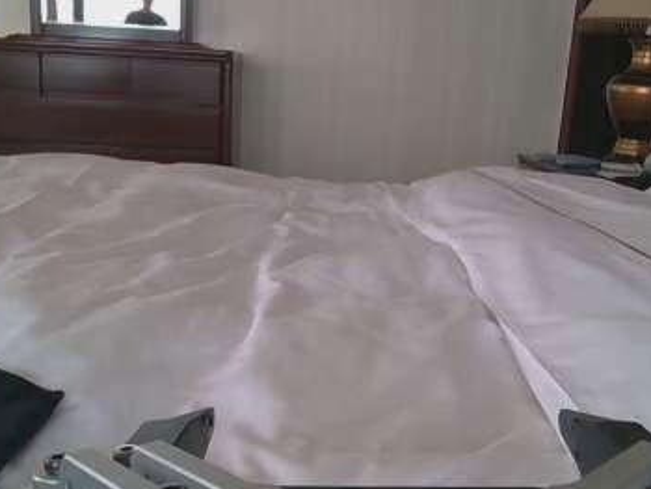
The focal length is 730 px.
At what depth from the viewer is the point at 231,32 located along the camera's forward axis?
3370 millimetres

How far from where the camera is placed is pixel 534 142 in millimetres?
3519

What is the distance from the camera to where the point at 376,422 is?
1.608ft

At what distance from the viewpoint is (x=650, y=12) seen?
6.683ft

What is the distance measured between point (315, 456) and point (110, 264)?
0.43 m

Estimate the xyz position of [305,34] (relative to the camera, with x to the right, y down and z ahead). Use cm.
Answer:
(-8.7, -96.8, 338.4)

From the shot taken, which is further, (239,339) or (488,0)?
(488,0)

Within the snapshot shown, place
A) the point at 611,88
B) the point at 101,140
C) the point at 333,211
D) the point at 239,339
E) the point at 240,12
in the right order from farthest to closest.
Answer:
the point at 240,12
the point at 101,140
the point at 611,88
the point at 333,211
the point at 239,339

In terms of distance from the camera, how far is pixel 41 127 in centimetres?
297.2

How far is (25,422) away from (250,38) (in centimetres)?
310.1

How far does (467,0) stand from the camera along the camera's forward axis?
336.6 centimetres

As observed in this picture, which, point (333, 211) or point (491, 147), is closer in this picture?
point (333, 211)

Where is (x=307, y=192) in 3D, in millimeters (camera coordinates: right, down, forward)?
(-33, -100, 1419)

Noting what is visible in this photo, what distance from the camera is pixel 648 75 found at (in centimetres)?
219.2

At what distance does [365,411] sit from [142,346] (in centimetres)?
20.5

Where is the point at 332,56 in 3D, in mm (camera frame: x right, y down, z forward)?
(34, -873, 3409)

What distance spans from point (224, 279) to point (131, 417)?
0.974 feet

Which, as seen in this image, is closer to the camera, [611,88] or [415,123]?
[611,88]

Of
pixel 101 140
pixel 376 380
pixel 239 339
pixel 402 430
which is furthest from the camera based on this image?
pixel 101 140

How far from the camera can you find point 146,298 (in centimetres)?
70.5

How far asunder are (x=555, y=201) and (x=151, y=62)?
2.23 meters

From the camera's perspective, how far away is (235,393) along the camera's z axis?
53.2cm

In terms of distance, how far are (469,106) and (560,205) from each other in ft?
8.31
